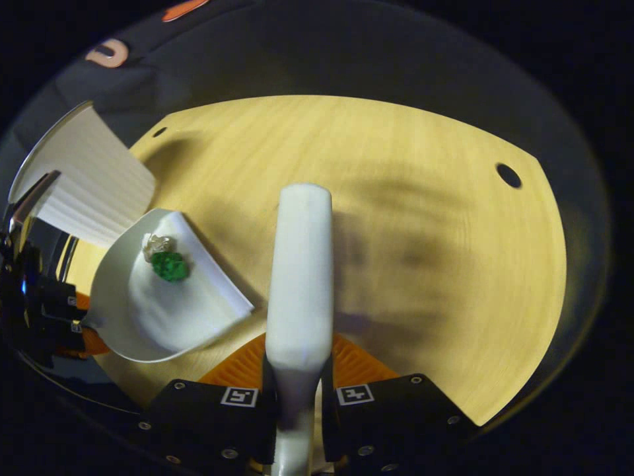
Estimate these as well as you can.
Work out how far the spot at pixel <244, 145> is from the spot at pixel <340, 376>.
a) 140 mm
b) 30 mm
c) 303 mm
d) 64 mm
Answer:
c)
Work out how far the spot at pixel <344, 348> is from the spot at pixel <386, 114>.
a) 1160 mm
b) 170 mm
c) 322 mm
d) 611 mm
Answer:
c)
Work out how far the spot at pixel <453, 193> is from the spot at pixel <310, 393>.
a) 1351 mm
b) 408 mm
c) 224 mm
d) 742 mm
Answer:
c)
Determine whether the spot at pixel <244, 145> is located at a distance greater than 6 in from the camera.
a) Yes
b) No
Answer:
a)
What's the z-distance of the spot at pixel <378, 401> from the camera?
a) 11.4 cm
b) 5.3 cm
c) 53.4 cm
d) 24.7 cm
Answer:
b)
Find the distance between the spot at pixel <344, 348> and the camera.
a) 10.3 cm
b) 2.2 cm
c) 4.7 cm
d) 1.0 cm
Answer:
a)
